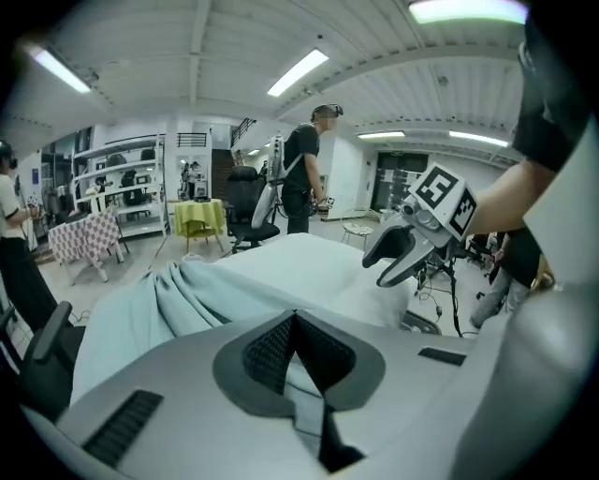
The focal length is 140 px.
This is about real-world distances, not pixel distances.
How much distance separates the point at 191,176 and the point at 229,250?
179.77 inches

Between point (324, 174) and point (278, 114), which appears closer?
point (278, 114)

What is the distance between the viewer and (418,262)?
0.516 ft

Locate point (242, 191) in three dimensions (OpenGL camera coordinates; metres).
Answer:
(-0.664, 0.604, -1.648)

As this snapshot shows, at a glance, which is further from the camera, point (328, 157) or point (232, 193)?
point (328, 157)

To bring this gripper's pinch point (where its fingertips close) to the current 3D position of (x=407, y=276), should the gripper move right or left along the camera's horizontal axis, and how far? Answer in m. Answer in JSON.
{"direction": "right", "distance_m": 0.152}

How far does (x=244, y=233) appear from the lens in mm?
1396

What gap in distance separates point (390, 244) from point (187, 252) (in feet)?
7.128

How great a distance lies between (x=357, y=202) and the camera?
4707 millimetres

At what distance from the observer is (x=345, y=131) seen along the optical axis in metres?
3.284

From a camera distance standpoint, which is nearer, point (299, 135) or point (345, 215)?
point (299, 135)

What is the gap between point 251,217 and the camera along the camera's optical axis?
6.095ft

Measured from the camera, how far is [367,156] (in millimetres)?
4185

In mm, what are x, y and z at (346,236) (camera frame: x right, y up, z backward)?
(1082, 71, -2910)

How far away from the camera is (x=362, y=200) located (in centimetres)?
487.2

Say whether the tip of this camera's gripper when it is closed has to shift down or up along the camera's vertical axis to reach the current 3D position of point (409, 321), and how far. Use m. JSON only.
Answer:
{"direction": "down", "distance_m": 0.171}

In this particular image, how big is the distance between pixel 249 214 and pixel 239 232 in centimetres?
48.3

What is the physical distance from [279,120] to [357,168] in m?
2.801

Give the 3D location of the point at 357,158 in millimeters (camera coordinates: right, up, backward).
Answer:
(1992, 2615, -3961)

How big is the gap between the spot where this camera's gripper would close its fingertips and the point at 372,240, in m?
0.195

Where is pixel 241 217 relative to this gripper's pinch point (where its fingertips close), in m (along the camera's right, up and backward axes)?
(-0.714, 0.354, -1.648)

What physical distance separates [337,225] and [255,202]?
2.578m

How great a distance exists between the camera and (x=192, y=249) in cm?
185.1

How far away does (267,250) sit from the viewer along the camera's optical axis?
36.2 cm

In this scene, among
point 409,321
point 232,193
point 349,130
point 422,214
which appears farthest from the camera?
point 349,130

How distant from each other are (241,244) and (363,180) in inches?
180.14

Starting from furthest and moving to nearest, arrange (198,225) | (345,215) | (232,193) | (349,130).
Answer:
(345,215), (349,130), (198,225), (232,193)
